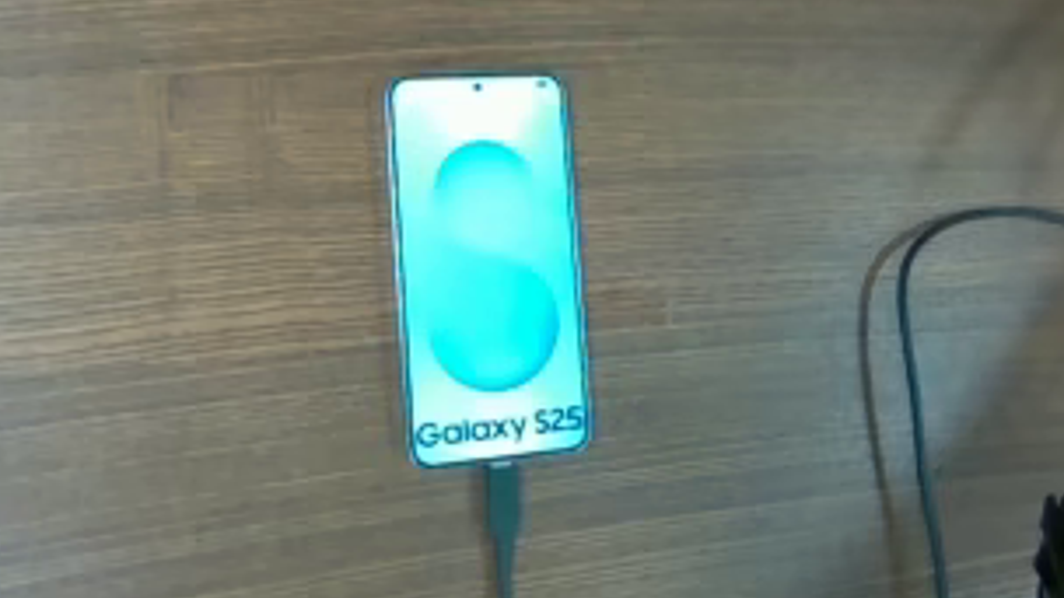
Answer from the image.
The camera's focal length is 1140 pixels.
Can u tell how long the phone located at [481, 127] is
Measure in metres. Around 0.144 m.
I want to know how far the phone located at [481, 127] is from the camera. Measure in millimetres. Around 436 mm.
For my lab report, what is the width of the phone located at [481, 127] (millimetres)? Around 70 mm.
